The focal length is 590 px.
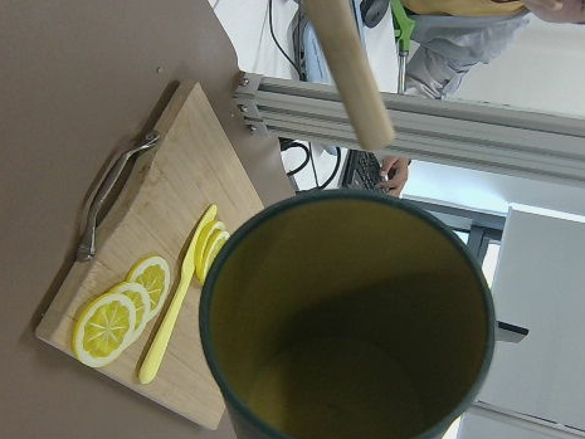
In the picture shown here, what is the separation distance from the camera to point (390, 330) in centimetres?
21.1

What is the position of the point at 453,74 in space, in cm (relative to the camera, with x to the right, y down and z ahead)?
(43.7, -39.3, 157.6)

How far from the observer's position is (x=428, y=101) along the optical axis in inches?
20.72

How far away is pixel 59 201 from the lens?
1.362 ft

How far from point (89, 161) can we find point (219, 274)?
1.004ft

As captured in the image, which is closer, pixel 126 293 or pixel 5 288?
pixel 5 288

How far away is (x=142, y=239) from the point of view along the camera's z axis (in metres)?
0.482

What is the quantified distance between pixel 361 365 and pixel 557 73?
251.2 centimetres

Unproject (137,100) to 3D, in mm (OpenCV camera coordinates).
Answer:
(-120, -93, 469)

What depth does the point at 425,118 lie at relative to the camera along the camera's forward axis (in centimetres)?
52.1

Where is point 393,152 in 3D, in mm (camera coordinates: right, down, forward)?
(99, -66, 572)

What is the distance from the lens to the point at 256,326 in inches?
7.99

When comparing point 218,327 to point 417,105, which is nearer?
point 218,327

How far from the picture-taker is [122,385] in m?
0.525

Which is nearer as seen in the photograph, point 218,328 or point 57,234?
point 218,328

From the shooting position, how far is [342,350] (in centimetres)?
22.6

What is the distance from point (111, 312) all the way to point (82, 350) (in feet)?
0.111

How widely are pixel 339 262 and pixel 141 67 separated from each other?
0.331 meters

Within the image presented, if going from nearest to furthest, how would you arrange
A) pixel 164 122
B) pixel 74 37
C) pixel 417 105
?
1. pixel 74 37
2. pixel 164 122
3. pixel 417 105

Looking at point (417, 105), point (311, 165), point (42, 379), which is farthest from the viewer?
point (311, 165)

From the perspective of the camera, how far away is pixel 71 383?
46.2 centimetres

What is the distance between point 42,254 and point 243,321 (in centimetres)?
26.6

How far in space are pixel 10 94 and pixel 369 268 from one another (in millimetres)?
273
